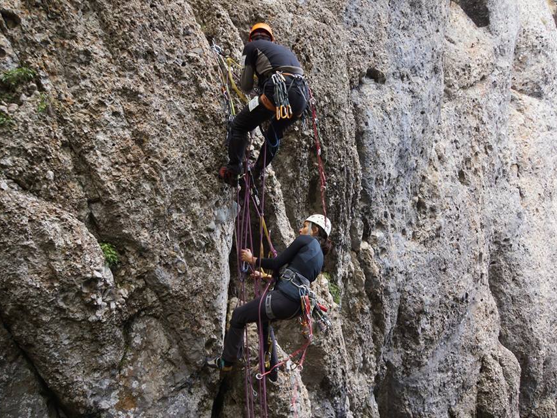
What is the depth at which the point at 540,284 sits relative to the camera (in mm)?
12332

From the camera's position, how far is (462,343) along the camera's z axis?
10.2 m

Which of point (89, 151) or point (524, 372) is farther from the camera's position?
point (524, 372)

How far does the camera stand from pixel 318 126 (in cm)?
746

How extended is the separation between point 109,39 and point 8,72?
105 cm

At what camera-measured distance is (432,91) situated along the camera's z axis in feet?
33.4

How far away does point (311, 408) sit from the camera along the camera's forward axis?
6972mm

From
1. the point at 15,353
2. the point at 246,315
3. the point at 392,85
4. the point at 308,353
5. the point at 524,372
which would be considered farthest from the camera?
the point at 524,372

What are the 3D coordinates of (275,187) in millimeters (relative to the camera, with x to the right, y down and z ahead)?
(-33, -265, 6805)

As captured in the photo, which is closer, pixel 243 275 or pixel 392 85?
pixel 243 275

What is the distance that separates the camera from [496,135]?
1227 centimetres

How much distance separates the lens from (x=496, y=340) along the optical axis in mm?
11318

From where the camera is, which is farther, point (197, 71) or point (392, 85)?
point (392, 85)

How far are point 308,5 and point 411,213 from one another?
13.1 feet

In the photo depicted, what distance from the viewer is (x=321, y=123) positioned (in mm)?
7488

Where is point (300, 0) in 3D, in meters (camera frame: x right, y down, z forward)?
(0.31, -2.93, 7.66)

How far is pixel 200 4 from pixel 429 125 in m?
5.37

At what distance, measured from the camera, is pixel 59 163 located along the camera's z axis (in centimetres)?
477

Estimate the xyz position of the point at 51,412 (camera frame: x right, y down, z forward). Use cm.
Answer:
(-199, 179, 479)

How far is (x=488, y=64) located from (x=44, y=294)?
35.9ft

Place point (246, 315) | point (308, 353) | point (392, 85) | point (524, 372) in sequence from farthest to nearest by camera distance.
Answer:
point (524, 372) > point (392, 85) > point (308, 353) > point (246, 315)

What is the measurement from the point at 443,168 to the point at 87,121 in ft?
24.2

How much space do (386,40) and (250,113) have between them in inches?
177
